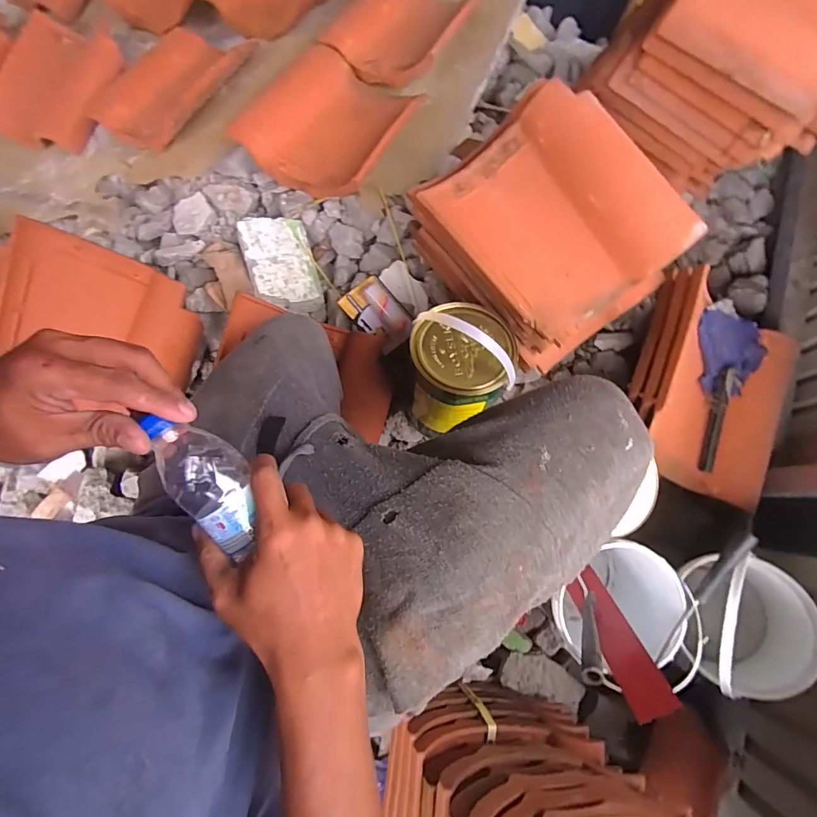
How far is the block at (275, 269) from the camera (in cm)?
89.8
